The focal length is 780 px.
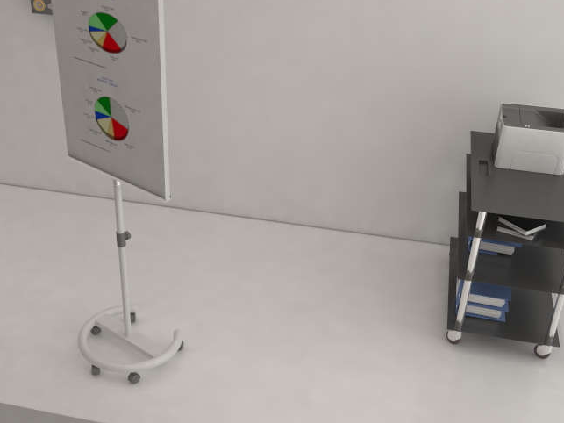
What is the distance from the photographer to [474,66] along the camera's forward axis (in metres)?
4.59

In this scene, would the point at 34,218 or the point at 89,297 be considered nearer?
the point at 89,297

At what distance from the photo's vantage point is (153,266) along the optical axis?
4.78m

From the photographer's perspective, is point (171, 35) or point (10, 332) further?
point (171, 35)

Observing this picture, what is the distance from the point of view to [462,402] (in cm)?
386

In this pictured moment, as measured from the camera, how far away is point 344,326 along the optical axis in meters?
4.35

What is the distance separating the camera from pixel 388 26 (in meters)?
4.58

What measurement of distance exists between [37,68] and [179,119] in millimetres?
1014

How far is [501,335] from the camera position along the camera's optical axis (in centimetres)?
413

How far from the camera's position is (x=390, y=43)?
4.62 meters

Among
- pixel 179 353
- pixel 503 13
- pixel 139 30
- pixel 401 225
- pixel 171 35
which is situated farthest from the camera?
pixel 401 225

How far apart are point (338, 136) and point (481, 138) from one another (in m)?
0.88

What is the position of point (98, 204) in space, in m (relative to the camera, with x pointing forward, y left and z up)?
(5.43, 1.29, 0.05)

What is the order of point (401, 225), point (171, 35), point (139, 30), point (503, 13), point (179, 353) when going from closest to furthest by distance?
point (139, 30)
point (179, 353)
point (503, 13)
point (171, 35)
point (401, 225)

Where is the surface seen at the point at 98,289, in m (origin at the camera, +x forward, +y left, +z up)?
(4.54, 1.09, -0.46)

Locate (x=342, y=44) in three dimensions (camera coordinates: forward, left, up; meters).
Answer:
(4.67, -0.35, 0.98)

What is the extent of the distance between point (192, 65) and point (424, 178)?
1618 millimetres

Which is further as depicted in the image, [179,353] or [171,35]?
[171,35]

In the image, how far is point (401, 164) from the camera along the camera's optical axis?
4959 mm

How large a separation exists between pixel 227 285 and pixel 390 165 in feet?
4.23

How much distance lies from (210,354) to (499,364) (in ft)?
4.99

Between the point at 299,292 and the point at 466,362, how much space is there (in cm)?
104

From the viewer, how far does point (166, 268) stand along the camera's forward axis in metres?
4.76
